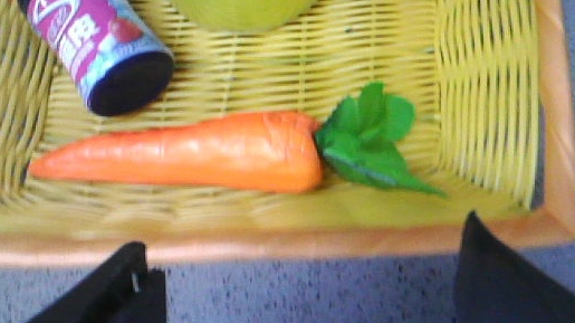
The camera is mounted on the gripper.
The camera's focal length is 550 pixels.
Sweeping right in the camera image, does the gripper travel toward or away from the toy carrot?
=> away from
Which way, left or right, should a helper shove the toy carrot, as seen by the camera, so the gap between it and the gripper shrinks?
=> right
